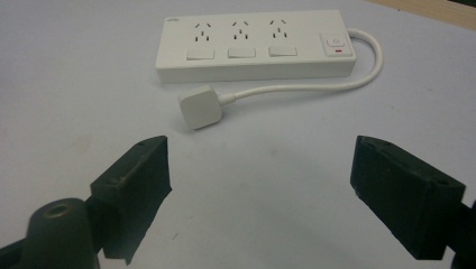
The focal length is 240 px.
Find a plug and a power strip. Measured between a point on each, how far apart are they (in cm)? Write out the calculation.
Plug: at (199, 102), depth ~ 22.4 cm
Power strip: at (282, 45), depth ~ 26.4 cm
Gap across the image ~ 10.8 cm
Depth gap = 26.4 - 22.4 = 4.0 cm
Distance = sqrt(gap across the image**2 + depth gap**2) = sqrt(10.8**2 + 4.0**2) = 11.5 cm
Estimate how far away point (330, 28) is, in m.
0.274
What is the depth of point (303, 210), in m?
0.201
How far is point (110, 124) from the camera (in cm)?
25.2
